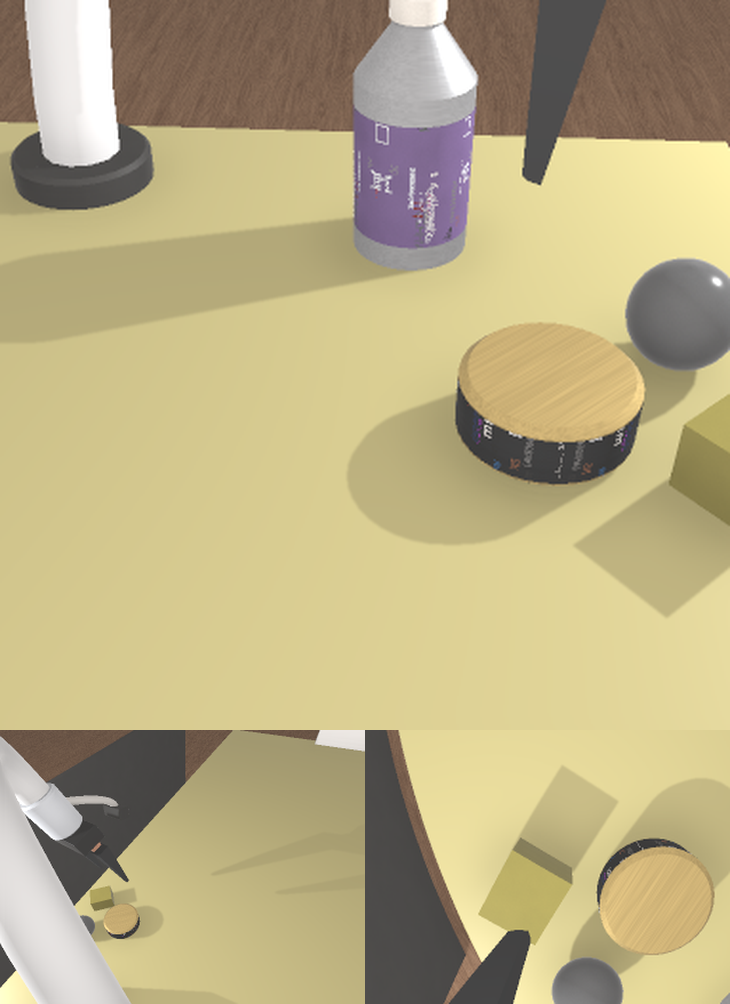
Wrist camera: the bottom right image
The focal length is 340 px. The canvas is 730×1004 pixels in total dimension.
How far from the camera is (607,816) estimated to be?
0.810 feet

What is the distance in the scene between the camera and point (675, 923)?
0.232m

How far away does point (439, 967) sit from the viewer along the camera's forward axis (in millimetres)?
855

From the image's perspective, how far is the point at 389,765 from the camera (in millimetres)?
846

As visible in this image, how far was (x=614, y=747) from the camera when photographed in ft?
0.760

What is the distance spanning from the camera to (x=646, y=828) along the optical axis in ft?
0.812

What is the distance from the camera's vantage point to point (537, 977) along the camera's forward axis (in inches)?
11.54

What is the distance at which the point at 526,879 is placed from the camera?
22.7 cm

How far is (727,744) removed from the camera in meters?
0.223
